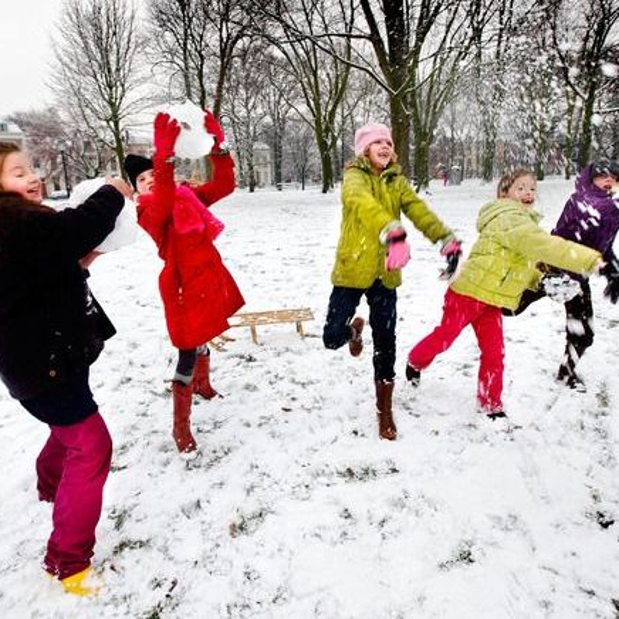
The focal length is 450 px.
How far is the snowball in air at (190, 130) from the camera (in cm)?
263.3
